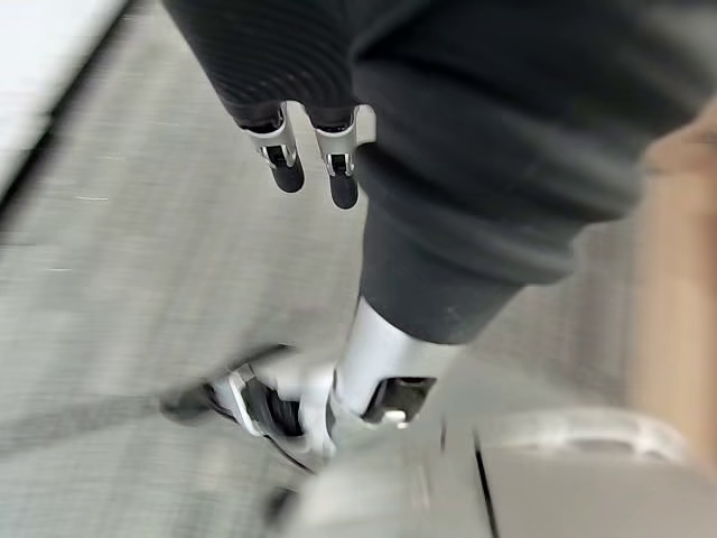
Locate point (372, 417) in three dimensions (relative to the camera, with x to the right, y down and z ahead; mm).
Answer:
(3, 61, 164)

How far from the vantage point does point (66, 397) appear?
47.3 cm

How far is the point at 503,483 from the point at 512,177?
233 mm

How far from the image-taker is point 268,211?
23.01 inches

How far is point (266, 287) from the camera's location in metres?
0.552

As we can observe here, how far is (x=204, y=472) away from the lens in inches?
18.86

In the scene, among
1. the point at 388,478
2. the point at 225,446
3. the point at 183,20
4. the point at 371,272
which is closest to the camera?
the point at 183,20

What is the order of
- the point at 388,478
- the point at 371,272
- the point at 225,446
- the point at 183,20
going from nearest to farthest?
the point at 183,20 < the point at 371,272 < the point at 388,478 < the point at 225,446

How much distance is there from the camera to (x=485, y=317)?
0.327ft

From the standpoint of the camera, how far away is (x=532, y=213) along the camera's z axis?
6.7cm

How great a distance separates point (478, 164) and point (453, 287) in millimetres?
33

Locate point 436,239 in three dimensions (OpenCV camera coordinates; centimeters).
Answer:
(1.5, -1.0, 7.3)

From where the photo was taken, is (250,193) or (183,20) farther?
(250,193)

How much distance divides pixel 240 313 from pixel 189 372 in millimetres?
108

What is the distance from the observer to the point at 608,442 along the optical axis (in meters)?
0.252

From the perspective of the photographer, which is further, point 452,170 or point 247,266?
point 247,266

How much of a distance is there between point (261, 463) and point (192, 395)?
0.136 m

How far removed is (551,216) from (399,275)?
3.7cm

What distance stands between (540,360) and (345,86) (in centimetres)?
64.2

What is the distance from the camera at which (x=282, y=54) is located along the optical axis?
2.66 inches

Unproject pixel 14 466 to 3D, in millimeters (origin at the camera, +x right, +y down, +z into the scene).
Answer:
(-451, 230, 443)

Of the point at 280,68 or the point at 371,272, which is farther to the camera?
the point at 371,272

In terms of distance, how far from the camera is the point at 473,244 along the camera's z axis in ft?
0.235
